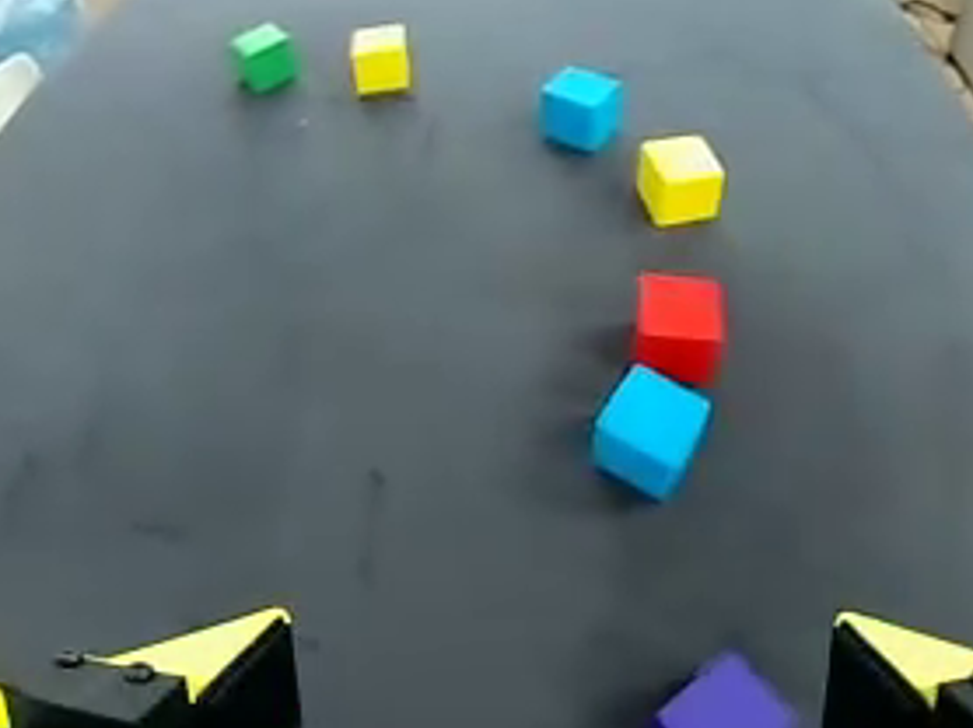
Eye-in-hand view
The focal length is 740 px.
[request] Which side edge of the image is the blue cube @ (652, 425) close to, right or left?
[reply] Right
[request] To get the red cube @ (677, 306) more centred, should the arm rotate the camera a bit left?
[reply] No
[request] For an observer way out past the red cube @ (677, 306) and the purple cube @ (722, 726), facing the camera, which would be the background object, the purple cube @ (722, 726) or the red cube @ (677, 306)?
[reply] The purple cube
